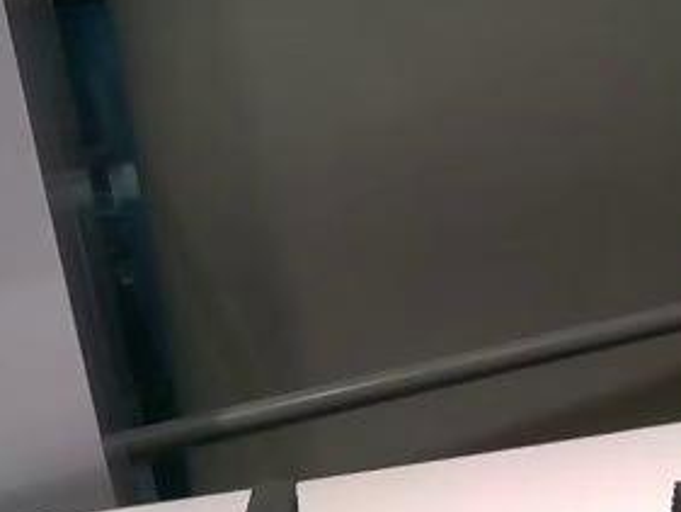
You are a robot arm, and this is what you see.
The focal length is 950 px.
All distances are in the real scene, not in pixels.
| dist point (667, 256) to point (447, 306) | 23.8 centimeters. |
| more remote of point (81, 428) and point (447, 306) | Point (447, 306). |
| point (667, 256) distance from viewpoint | 95.1 centimeters. |
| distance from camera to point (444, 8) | 84.5 centimeters. |
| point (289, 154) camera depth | 85.9 centimeters. |
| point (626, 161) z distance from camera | 91.5 centimeters. |
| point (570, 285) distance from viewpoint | 94.4 centimeters. |
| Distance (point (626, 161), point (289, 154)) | 33.1 centimeters. |
